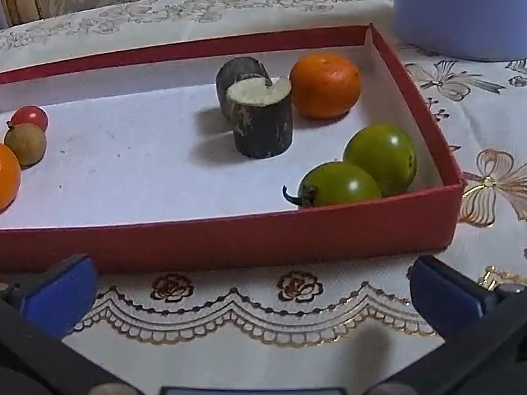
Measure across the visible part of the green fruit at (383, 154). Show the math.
True size ≈ 3.4 cm
Edge pixels: (358, 131), (412, 180)
Size in pixels = √((412 − 358)² + (180 − 131)²) = 73 px
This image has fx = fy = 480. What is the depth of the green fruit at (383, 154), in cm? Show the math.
Depth = focal length × true size / size in pixels = 480 × 3.4 / 73 = 22.4 cm
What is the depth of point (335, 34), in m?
0.335
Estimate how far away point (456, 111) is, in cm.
28.1
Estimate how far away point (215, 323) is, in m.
0.175
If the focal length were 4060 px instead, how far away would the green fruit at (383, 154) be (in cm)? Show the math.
Depth = focal length × true size / size in pixels = 4060 × 3.4 / 73 = 189.1 cm
